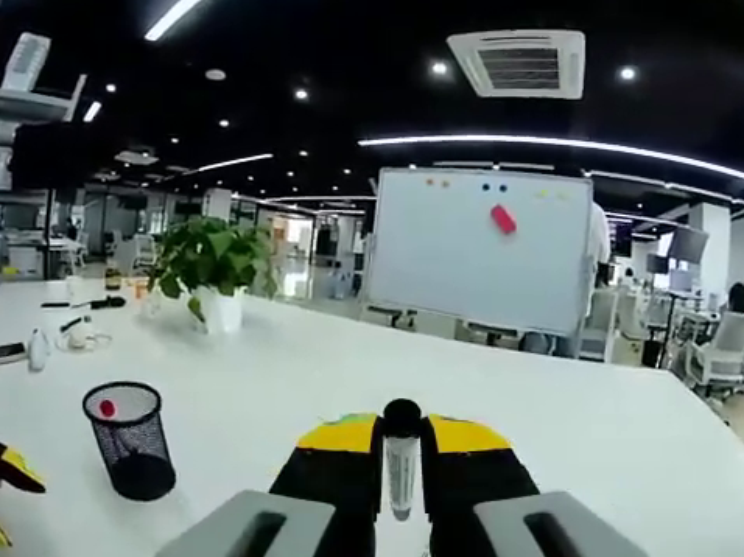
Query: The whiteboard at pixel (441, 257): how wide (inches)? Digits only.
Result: 23.1
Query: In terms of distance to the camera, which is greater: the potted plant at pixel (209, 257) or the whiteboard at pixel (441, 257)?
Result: whiteboard
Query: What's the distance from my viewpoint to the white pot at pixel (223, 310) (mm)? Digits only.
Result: 771
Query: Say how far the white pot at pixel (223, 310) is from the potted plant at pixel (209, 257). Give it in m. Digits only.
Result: 0.161
